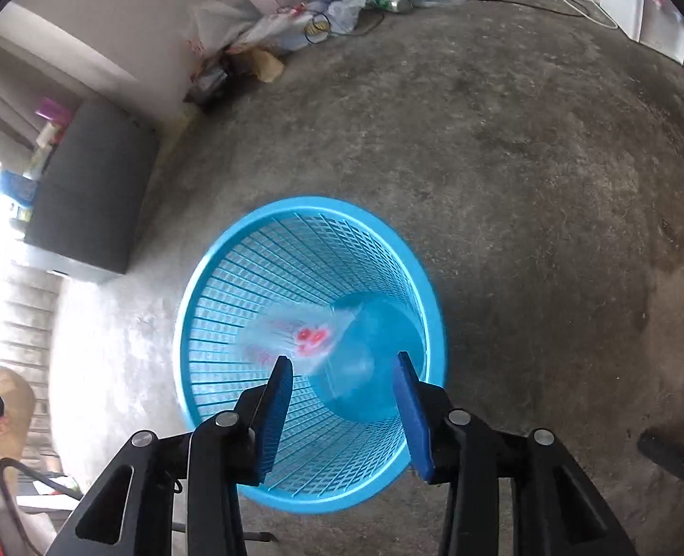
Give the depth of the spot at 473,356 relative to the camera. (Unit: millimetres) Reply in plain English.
Looking through the camera, the spot at 473,356 is about 349 millimetres away.
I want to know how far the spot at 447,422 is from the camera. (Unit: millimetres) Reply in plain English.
From where the picture was taken, the spot at 447,422 is about 73 millimetres away.
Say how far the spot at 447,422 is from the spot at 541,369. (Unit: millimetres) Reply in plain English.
A string stretched from the spot at 447,422 to the spot at 541,369 would measure 336 millimetres.
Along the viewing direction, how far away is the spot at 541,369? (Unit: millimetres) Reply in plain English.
Measured from the camera, the spot at 541,369 is 306 millimetres away.
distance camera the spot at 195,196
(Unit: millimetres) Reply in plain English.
The z-distance from the camera to the spot at 195,196 is 709 millimetres.
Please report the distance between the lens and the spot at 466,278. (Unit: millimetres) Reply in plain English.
From the lens, the spot at 466,278 is about 379 millimetres away.
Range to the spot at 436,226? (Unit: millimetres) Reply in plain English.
The spot at 436,226 has a depth from the camera of 414 millimetres.
